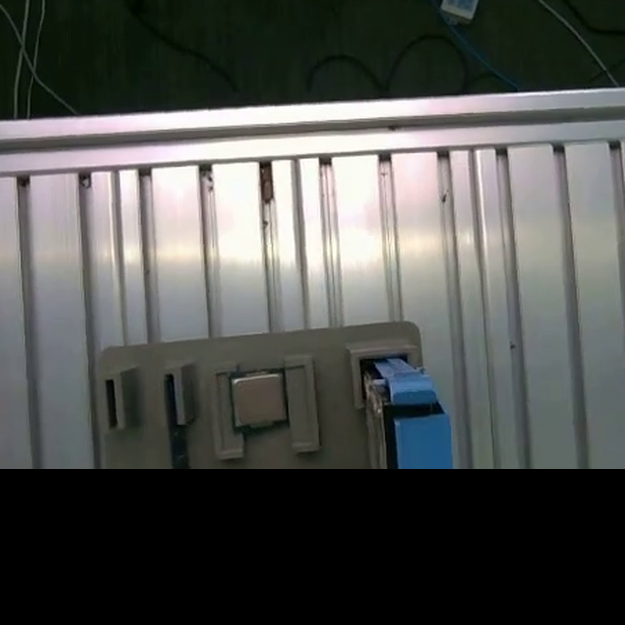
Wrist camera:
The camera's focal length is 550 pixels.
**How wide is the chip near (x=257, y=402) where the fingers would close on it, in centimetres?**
3.2 cm

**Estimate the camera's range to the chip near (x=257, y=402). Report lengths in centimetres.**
34.3 cm

